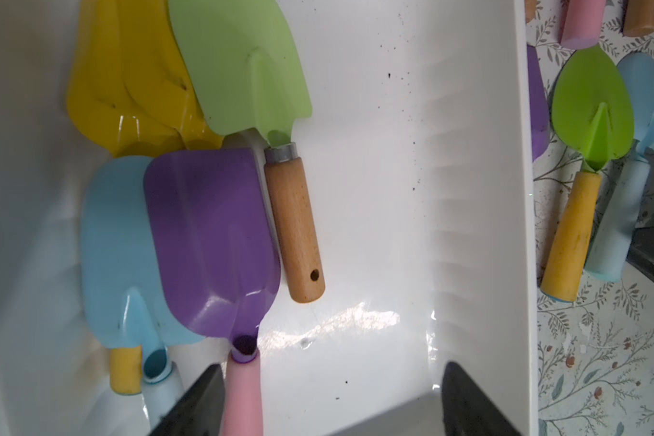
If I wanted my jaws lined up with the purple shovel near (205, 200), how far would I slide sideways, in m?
left 0.060
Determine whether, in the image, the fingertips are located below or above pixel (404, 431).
above
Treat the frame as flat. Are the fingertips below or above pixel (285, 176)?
below
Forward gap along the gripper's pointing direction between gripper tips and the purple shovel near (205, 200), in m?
0.075
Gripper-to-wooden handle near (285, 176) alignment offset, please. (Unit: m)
left 0.025 / up 0.019
